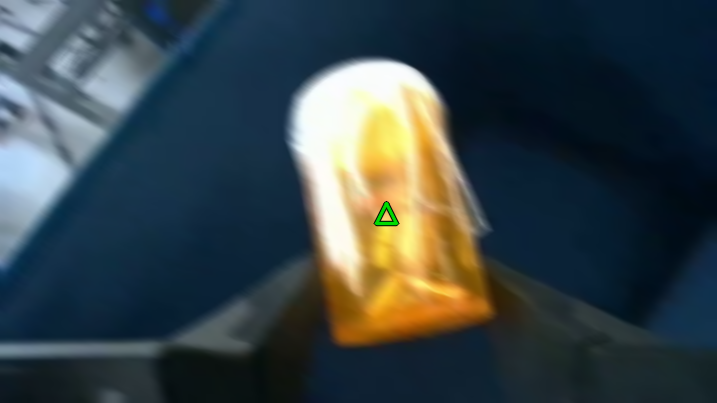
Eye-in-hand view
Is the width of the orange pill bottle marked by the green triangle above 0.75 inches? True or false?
true
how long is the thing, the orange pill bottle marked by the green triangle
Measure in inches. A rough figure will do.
I'd say 3 inches.
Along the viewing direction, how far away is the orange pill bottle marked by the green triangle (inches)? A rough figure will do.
The orange pill bottle marked by the green triangle sits about 4 inches away.
